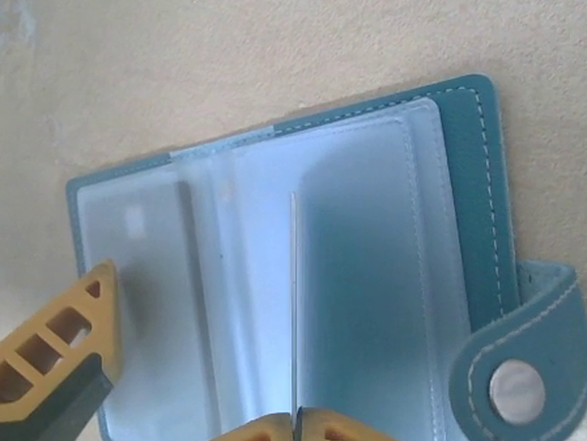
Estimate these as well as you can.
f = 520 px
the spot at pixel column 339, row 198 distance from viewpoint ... 13.1 centimeters
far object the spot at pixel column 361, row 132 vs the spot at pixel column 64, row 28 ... the spot at pixel column 64, row 28
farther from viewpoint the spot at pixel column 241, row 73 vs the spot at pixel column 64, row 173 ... the spot at pixel column 64, row 173
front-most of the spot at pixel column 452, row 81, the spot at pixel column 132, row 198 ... the spot at pixel column 452, row 81
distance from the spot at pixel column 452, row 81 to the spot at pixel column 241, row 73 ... 6.5 centimeters
